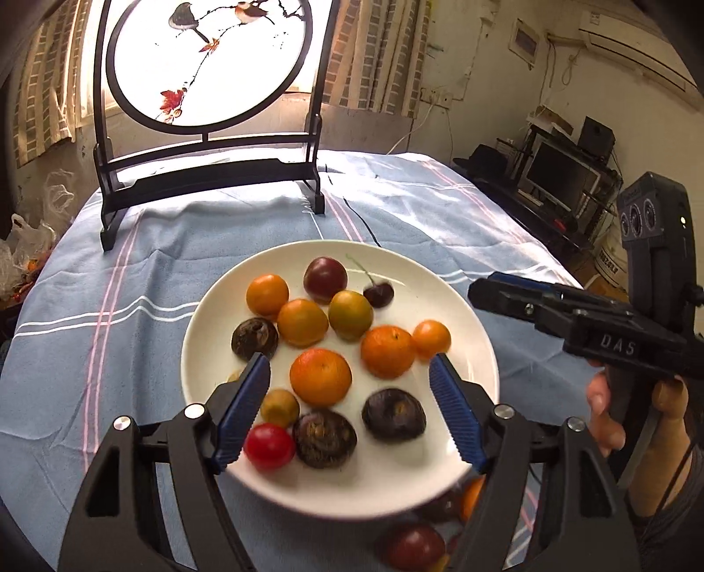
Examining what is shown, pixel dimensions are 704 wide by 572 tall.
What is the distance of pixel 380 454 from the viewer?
0.167 metres

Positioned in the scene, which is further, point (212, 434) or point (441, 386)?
point (441, 386)

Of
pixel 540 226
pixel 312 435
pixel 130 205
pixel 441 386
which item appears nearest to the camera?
pixel 441 386

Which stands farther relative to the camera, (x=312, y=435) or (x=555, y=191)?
(x=555, y=191)

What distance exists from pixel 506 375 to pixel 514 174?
1.584 meters

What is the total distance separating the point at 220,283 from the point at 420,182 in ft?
1.721

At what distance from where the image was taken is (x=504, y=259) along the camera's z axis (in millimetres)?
404

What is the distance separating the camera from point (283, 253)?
26.8cm

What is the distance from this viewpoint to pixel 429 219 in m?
0.453

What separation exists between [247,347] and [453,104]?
1461 mm

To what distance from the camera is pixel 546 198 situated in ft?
3.896

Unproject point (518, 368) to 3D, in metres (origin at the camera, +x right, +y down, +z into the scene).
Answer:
(0.184, 0.086, 0.242)

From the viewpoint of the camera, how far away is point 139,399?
5.95 inches

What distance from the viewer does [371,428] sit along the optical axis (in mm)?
166

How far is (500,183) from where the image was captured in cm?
108.5

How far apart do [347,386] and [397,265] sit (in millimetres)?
154

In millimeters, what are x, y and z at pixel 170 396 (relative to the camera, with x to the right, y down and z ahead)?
(-142, 85, 169)
